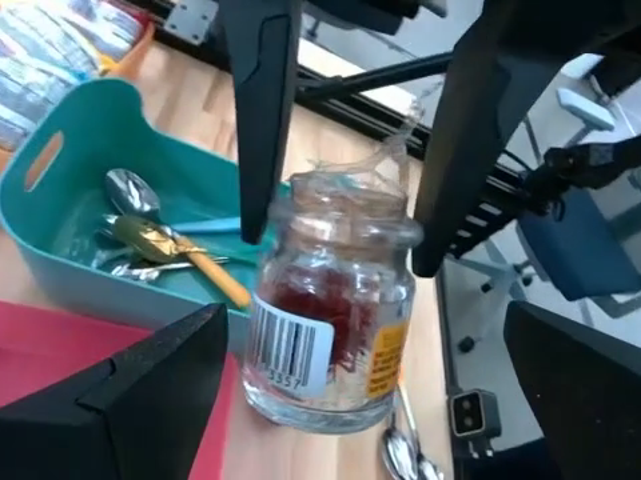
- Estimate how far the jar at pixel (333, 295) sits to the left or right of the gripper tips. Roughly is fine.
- 1 cm left
